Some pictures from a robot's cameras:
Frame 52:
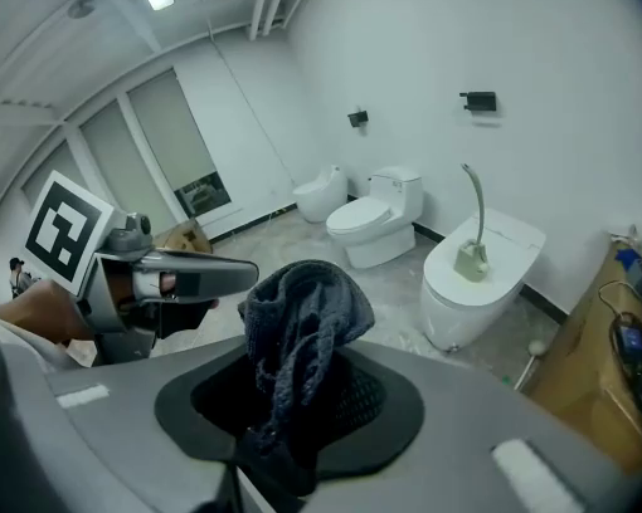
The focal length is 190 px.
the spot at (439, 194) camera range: 1.34 m.
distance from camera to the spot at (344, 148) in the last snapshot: 2.15 m.
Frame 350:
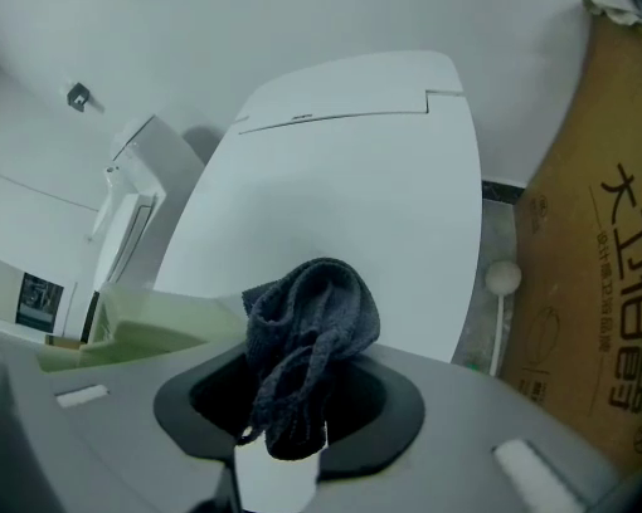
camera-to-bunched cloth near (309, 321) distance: 0.09 m.
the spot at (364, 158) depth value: 0.18 m.
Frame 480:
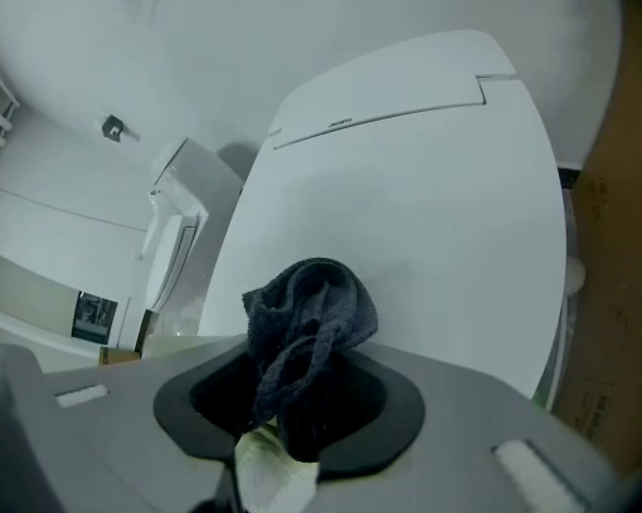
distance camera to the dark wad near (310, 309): 0.09 m.
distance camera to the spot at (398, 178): 0.16 m.
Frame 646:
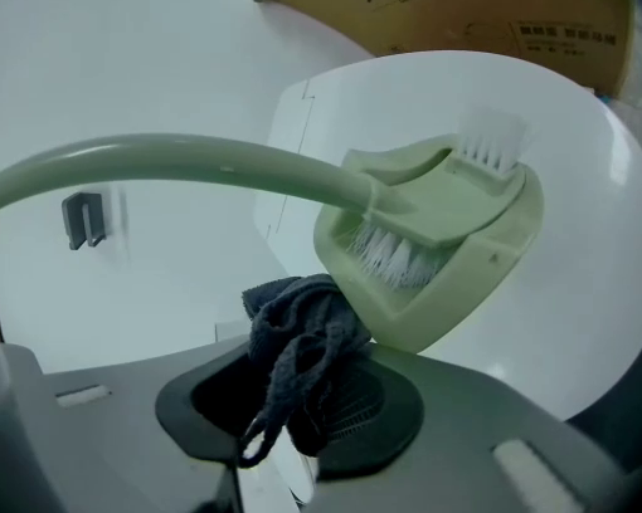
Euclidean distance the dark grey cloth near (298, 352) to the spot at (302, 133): 0.39 m.
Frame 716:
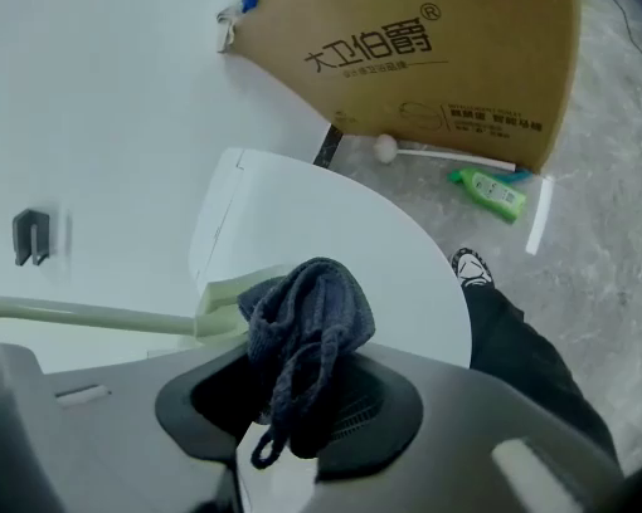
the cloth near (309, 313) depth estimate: 0.09 m.
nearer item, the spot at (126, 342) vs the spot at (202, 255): The spot at (202, 255).
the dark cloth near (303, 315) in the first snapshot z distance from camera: 0.09 m.
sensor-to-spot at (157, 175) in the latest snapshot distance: 0.45 m.
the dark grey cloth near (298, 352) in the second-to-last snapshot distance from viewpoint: 0.08 m.
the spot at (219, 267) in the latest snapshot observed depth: 0.39 m.
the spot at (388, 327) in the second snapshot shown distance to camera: 0.13 m.
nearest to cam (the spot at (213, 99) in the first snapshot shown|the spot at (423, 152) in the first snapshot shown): The spot at (423, 152) in the first snapshot shown.
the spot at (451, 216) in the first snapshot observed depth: 1.34 m.
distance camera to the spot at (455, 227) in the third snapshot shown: 0.12 m.
